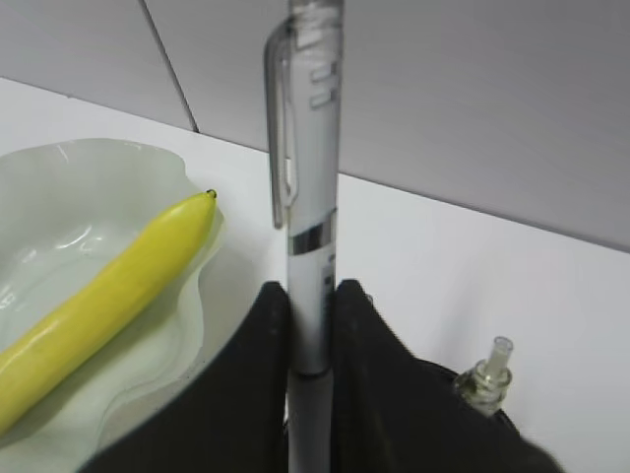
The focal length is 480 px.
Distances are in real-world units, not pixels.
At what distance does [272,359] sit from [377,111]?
230 mm

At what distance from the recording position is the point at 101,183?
1.066ft

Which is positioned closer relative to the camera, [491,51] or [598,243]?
[491,51]

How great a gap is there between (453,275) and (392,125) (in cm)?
9.7

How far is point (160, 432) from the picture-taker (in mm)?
63

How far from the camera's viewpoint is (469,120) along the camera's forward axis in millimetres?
267

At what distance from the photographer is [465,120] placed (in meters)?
0.268

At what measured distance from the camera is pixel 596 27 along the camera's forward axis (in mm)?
200

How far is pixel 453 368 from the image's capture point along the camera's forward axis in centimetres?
25.5

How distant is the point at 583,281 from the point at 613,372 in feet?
0.172

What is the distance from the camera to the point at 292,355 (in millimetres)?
112

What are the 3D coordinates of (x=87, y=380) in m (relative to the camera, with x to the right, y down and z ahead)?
(-0.129, 0.091, 0.274)

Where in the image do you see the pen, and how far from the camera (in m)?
[310,177], 0.095 m

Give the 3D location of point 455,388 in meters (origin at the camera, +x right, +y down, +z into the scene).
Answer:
(0.043, 0.053, 0.151)

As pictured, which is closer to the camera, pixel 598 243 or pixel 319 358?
pixel 319 358

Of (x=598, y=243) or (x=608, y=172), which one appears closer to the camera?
(x=608, y=172)

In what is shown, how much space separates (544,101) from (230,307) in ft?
0.671

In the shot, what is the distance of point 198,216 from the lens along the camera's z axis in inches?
10.20
